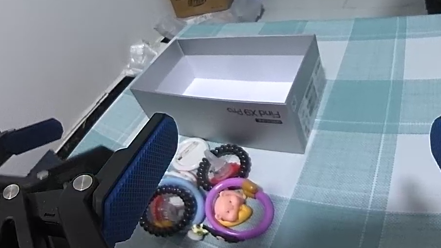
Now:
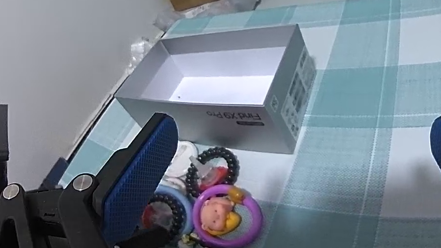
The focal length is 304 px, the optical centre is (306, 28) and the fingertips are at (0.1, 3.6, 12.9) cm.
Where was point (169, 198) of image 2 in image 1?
[181, 190]
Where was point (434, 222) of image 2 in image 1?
[437, 217]
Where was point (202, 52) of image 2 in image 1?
[217, 54]
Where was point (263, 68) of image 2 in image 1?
[278, 73]
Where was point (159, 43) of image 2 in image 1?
[175, 43]
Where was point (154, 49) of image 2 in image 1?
[170, 47]
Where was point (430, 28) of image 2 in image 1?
[433, 48]
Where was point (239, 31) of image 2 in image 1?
[255, 37]
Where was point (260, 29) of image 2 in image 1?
[276, 37]
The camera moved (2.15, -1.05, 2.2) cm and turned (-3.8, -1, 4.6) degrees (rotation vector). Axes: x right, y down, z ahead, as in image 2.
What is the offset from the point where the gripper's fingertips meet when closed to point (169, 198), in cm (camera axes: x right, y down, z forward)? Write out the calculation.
Same point in image 1: (181, 190)
Lens distortion: too large to triangulate
Estimated depth ≈ 20.1 cm
Right of the camera ≈ -11.2 cm
Down from the camera ≈ 13.9 cm
From the fingertips = (right, down, depth) - fingertips = (-11.2, 13.9, 20.1) - (0.1, 3.6, 12.9) = (-11.3, 10.3, 7.2) cm
If I closed now, would that point be between the fingertips? no
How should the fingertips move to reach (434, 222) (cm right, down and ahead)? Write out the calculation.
Same point in image 1: (437, 217)
Lens distortion: large, but it has little effect on this depth
Without the rotation = (437, 217) rotated by (3.8, 1, -4.6) degrees = (452, 181)
Shift in y = 181 - 222 = -41 px
Pixels from centre = 181 - 28 = 153 px
Depth = (focal length * move down - pixels from centre * move ahead) / shift = (304 * (-1.05) - 153 * 2.2) / (-41) = (-319.2 - 336.6) / (-41) = -655.8 / (-41) = 16.0 cm
Right of the camera ≈ 8.7 cm
Down from the camera ≈ 13.1 cm
From the fingertips = (right, down, depth) - fingertips = (8.7, 13.1, 16.0) - (0.1, 3.6, 12.9) = (8.6, 9.5, 3.1) cm
If I closed now, would that point be between the fingertips? no
